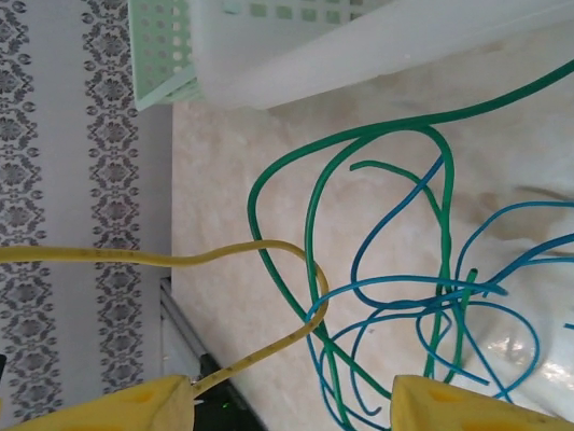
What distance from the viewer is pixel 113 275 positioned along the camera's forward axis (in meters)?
0.681

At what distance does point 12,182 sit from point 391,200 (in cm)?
54.3

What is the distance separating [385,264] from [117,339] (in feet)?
1.971

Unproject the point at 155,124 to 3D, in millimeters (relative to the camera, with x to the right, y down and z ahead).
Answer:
(-201, -138, 655)

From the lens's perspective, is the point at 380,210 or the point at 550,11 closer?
the point at 550,11

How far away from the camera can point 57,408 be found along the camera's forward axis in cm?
68.6

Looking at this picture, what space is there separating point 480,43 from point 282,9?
15.8cm

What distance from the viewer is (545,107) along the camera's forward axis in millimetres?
175

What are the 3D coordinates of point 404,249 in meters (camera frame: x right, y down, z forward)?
(0.069, 0.020, 0.247)

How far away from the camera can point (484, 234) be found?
0.663ft

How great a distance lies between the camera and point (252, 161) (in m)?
0.404

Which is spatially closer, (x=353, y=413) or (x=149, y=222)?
(x=353, y=413)

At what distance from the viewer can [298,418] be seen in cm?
36.1

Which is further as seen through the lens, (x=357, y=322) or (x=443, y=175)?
(x=357, y=322)

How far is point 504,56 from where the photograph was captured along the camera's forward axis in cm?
18.9

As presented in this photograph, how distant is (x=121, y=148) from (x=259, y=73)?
0.531 meters

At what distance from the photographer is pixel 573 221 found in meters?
0.168

